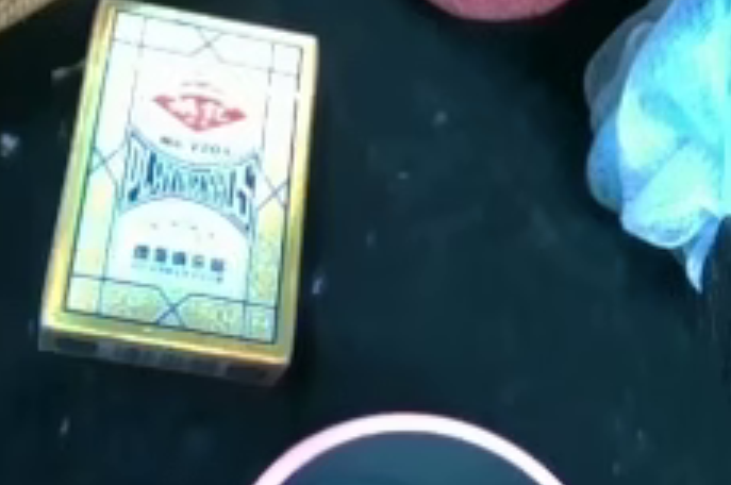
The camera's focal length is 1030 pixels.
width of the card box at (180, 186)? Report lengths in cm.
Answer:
6.1 centimetres
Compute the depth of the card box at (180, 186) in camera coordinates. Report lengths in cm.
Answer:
25.9 centimetres
